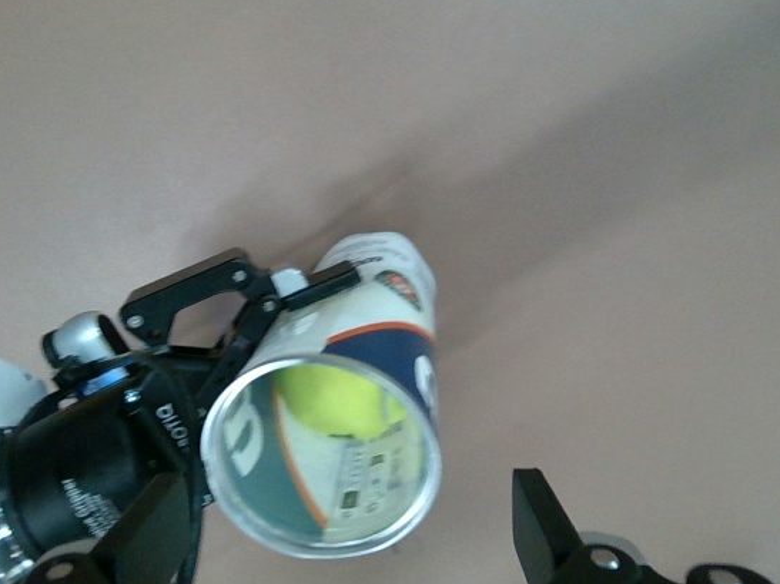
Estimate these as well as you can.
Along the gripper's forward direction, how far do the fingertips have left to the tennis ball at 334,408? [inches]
4 inches

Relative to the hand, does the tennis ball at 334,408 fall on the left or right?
left

